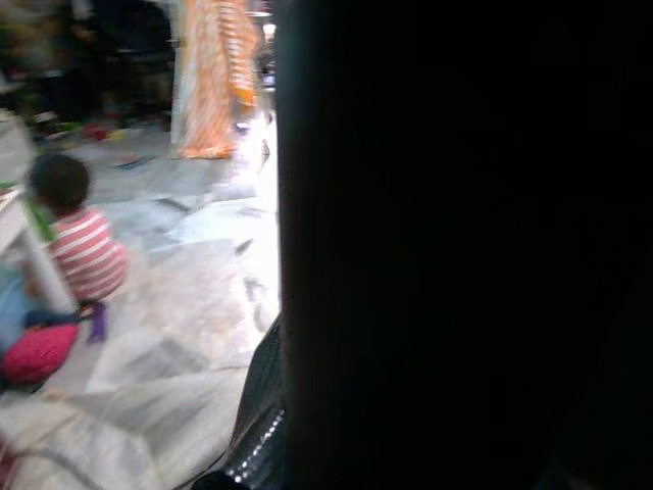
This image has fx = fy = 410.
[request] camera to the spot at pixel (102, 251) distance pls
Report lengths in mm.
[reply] Around 1217 millimeters.
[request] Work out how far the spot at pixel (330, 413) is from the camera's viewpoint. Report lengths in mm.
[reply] Around 62 millimeters.
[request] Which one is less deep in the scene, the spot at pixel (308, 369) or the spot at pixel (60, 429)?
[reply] The spot at pixel (308, 369).
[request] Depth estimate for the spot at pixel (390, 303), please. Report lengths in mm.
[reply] Around 56 millimeters.
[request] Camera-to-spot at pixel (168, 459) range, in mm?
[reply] Around 872 millimeters.
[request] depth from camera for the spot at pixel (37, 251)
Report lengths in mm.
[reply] Around 1090 millimeters.
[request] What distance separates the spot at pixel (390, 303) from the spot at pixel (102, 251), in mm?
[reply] Around 1339 millimeters.
